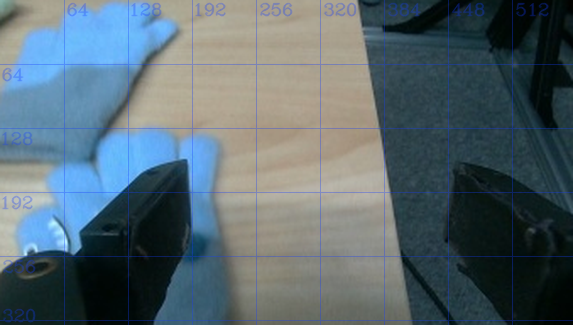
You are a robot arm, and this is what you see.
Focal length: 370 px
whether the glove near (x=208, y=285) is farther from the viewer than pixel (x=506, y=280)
Yep
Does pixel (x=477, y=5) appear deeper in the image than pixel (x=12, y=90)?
Yep
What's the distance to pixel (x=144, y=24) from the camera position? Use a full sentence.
The estimated depth of pixel (x=144, y=24) from the camera is 0.228 metres.
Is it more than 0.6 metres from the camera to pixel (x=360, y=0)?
Yep
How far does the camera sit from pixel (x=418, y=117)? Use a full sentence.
From where the picture was taken, pixel (x=418, y=117) is about 1.017 metres away.
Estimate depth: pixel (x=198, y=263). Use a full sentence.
The depth at pixel (x=198, y=263) is 0.138 metres.
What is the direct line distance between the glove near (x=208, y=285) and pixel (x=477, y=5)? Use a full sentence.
The actual distance between the glove near (x=208, y=285) and pixel (x=477, y=5) is close to 1.541 metres.
